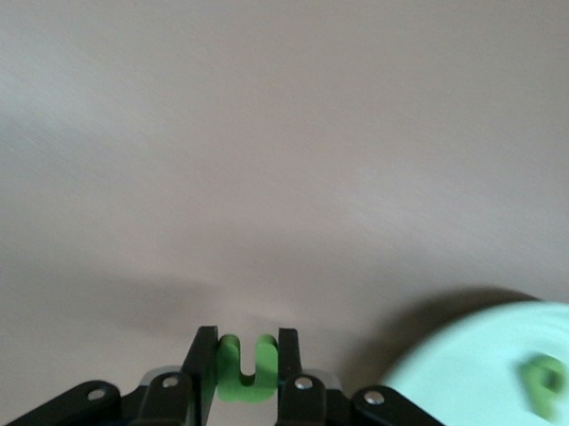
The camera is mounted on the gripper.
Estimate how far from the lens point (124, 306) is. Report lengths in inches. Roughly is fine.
Somewhere near 8 in.
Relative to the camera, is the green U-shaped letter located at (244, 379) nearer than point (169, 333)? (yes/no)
yes
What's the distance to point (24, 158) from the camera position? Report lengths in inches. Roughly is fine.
Approximately 8 in.
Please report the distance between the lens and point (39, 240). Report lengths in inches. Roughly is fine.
8 in, roughly.
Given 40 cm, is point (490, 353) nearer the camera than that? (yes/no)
yes
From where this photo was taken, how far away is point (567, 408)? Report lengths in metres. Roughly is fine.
Roughly 0.24 m.
